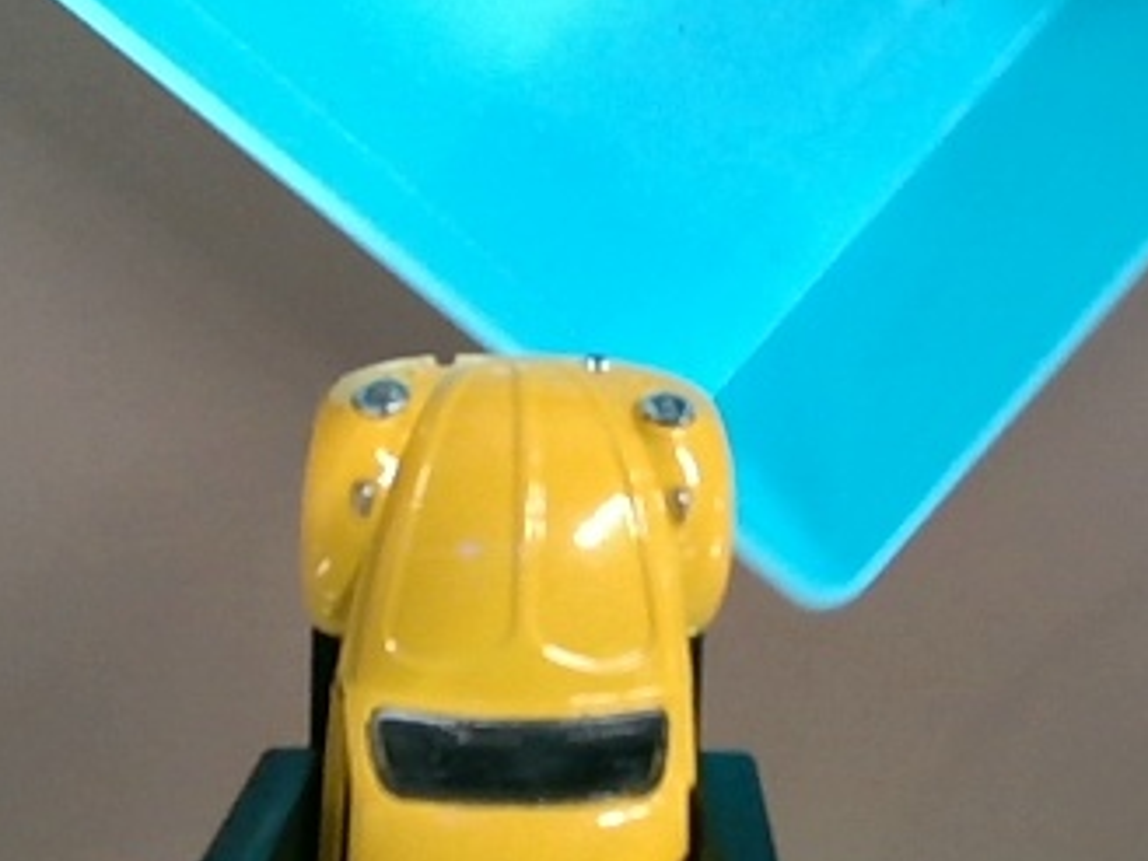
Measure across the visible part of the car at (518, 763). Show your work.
True size ≈ 3.9 cm
Edge pixels: (324, 761), (695, 766)
Size in pixels = √((695 - 324)² + (766 - 761)²) = 371 px
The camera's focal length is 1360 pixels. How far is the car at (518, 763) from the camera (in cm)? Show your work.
Distance = focal length · true size / size in pixels = 1360 · 3.9 / 371 = 14.3 cm
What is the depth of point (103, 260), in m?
0.36
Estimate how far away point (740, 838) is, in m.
0.14
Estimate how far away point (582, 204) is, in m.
0.40
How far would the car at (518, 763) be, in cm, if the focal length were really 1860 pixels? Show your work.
Distance = focal length · true size / size in pixels = 1860 · 3.9 / 371 = 19.6 cm
